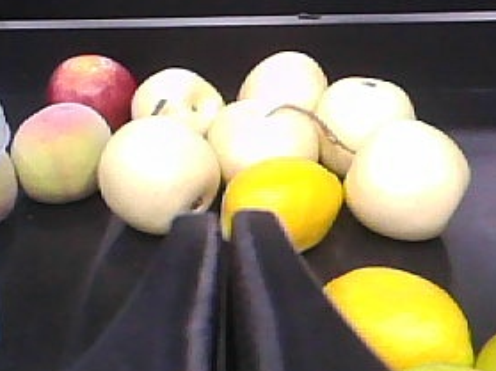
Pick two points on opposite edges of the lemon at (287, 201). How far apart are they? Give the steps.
Physical span ≈ 7.6 cm
Edges: (226, 189), (337, 211)
Span in the image = √((337 - 226)² + (211 - 189)²) = 113 px
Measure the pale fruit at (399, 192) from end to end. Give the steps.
Physical span ≈ 8.0 cm
Edges: (377, 231), (437, 128)
Span in the image = √((437 - 377)² + (231 - 128)²) = 119 px
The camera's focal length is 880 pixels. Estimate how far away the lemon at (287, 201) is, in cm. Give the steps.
Distance from the camera = focal length × physical span / span in the image = 880 × 7.6 / 113 = 59.2 cm
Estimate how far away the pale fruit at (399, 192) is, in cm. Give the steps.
Distance from the camera = focal length × physical span / span in the image = 880 × 8.0 / 119 = 59.2 cm
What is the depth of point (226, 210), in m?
0.580
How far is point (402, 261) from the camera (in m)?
0.578
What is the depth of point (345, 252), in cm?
58.9
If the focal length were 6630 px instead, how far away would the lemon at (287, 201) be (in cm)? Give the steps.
Distance from the camera = focal length × physical span / span in the image = 6630 × 7.6 / 113 = 445.9 cm
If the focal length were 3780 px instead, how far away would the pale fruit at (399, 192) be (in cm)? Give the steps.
Distance from the camera = focal length × physical span / span in the image = 3780 × 8.0 / 119 = 254.1 cm
